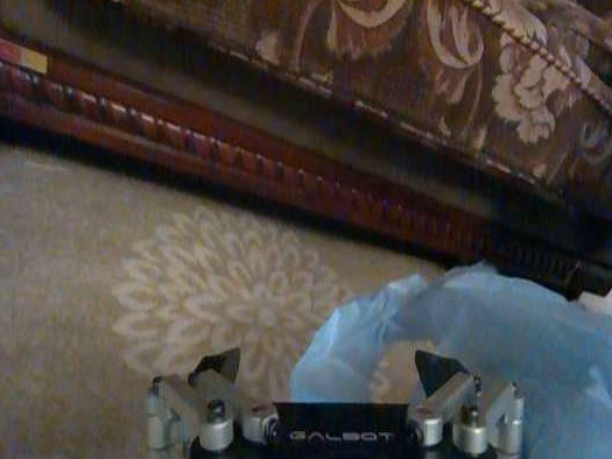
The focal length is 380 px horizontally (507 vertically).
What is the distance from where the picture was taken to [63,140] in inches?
26.39

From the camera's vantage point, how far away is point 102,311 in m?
0.487

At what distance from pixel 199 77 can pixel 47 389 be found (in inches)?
14.56

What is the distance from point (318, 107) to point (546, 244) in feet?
2.540

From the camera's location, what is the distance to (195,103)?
59.9 centimetres

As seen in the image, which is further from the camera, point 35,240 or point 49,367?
point 35,240

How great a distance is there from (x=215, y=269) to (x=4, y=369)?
293mm

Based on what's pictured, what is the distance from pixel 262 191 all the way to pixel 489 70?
0.413 metres

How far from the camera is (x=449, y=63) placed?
59.4 centimetres

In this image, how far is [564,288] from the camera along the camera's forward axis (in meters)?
1.141

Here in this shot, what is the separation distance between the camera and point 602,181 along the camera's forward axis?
0.835 metres

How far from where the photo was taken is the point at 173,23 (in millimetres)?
468

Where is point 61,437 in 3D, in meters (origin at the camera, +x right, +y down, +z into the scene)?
(-0.243, 0.155, 0.375)

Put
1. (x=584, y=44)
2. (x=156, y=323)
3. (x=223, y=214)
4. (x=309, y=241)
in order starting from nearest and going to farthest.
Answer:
(x=156, y=323)
(x=223, y=214)
(x=309, y=241)
(x=584, y=44)

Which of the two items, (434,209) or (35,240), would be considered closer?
(35,240)

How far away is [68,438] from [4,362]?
0.318ft

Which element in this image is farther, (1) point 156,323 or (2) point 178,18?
(1) point 156,323

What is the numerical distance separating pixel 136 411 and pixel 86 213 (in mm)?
279

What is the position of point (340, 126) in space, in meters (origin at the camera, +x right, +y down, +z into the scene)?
(0.064, -0.140, 0.688)

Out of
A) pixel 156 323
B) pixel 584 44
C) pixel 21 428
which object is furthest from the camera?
pixel 584 44

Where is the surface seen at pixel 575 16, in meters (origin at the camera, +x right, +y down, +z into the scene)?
(0.662, -0.392, 0.919)

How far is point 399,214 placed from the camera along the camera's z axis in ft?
2.649

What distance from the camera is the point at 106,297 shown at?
503 millimetres
